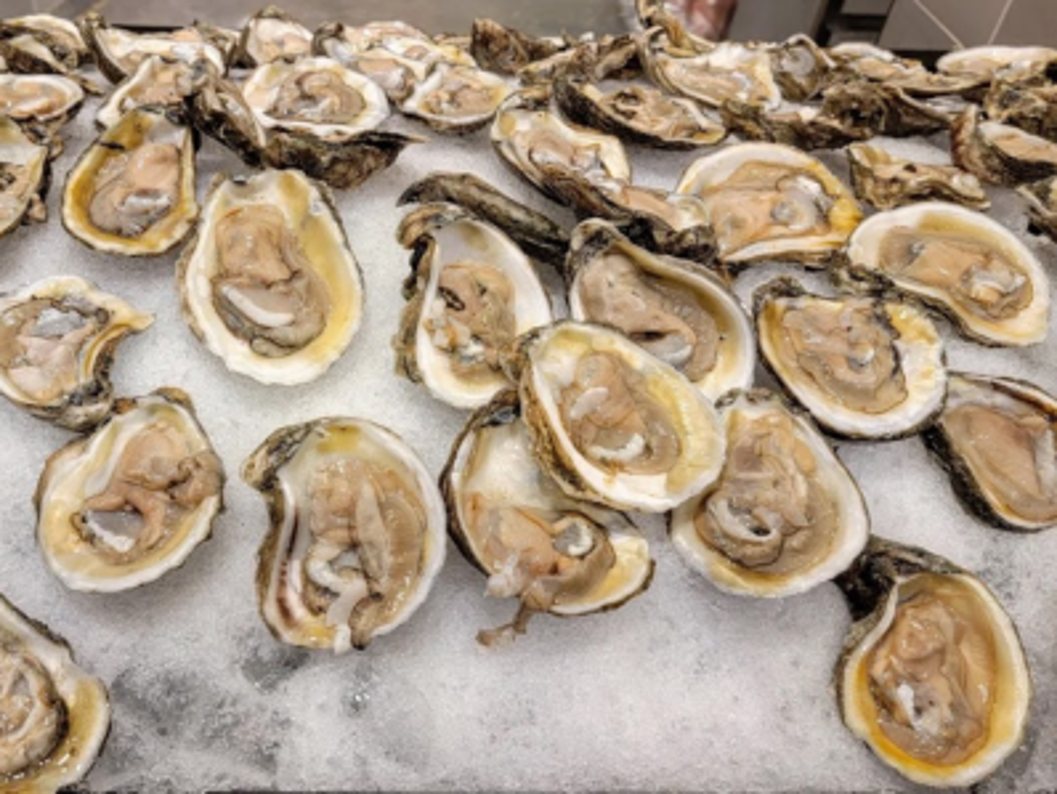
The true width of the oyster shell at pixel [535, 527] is 0.058 m.
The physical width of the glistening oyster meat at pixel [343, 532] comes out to 0.062 m.
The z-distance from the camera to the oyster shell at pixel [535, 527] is 0.396 m.
